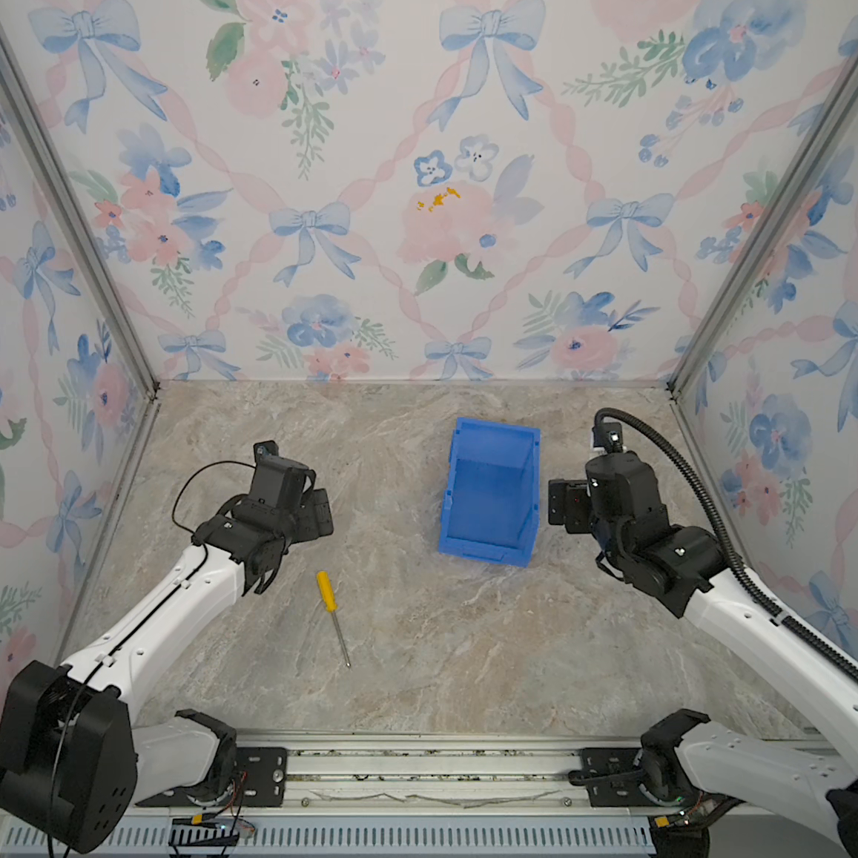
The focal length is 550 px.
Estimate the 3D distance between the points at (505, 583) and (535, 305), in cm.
54.8
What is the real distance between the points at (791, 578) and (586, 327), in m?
0.576
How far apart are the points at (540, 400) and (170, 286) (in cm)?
79.3
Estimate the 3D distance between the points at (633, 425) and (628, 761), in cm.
51.6
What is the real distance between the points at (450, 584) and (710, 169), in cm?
80.4
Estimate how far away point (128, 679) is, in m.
0.437
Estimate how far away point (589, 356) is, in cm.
120.9
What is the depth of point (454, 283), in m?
1.066
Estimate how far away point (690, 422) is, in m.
1.217
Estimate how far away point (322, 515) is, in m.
0.792
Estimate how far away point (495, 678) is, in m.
0.841
